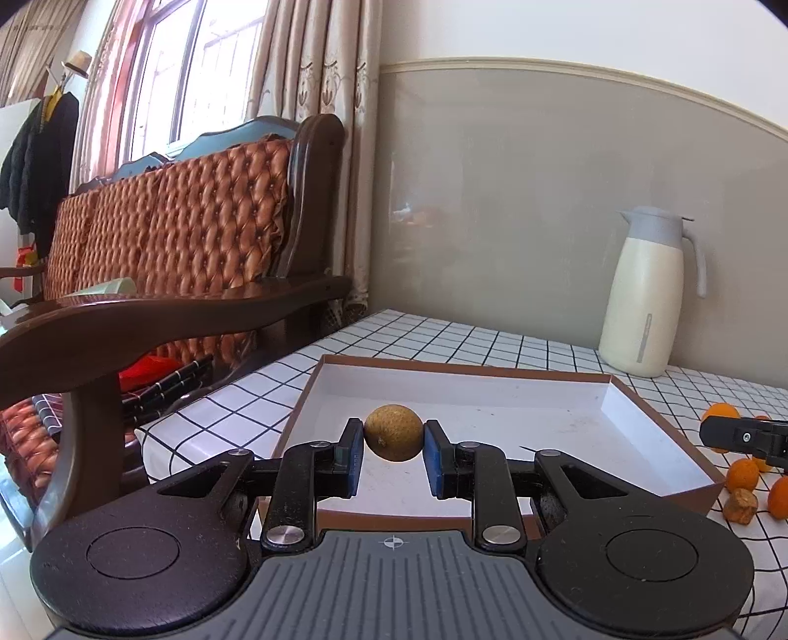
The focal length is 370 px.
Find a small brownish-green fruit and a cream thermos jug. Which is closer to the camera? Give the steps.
Small brownish-green fruit: at (392, 427), depth ≈ 13.9 cm
Cream thermos jug: at (644, 305), depth ≈ 47.2 cm
Comparison: 13.9 < 47.2
Closer: small brownish-green fruit
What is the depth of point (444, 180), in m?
0.689
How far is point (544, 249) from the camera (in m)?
0.646
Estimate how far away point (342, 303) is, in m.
0.787
